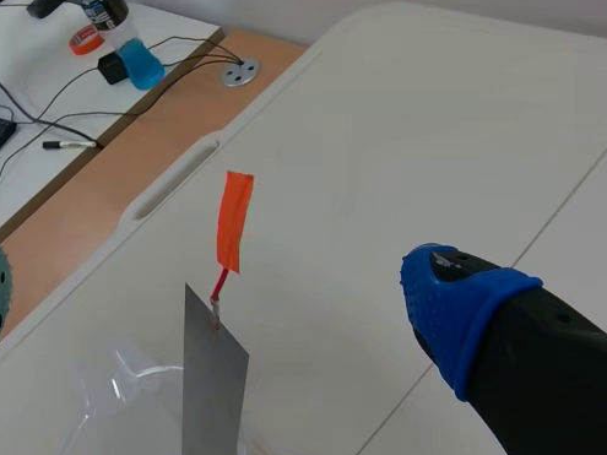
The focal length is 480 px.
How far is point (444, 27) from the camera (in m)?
0.418
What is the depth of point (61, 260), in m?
0.761
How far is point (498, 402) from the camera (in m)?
0.085
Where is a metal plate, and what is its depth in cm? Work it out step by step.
Position in the image: (237, 74)
Edge pixels: (221, 81), (259, 64)
Size in pixels = √((259 - 221)² + (81 - 64)²) = 42 px
Actual size ≈ 7.5 cm
Depth = focal length × actual size / size in pixels = 480 × 7.5 / 42 = 85.7 cm
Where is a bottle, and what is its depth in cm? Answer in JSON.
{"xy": [103, 5], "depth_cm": 80.1}
